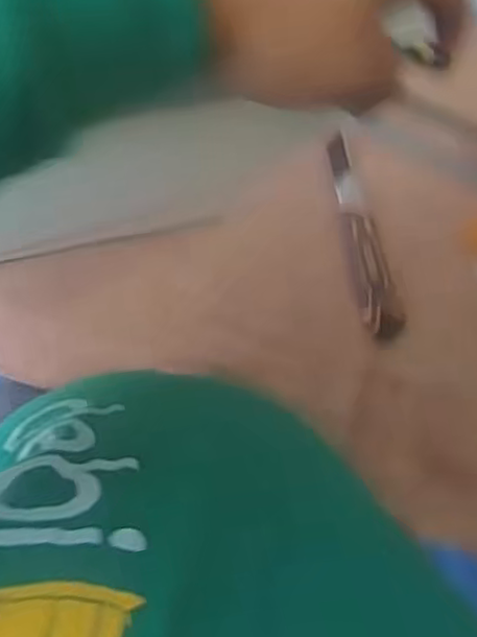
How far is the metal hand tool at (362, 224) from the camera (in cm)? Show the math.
Opposite edges: (328, 139), (390, 343)
True span across the view ≈ 24.7 cm
Span in pixels = √((390 - 328)² + (343 - 139)²) = 213 px
Focal length ≈ 700 px
Distance from the camera = focal length · true span / span in pixels = 700 · 24.7 / 213 = 81.2 cm
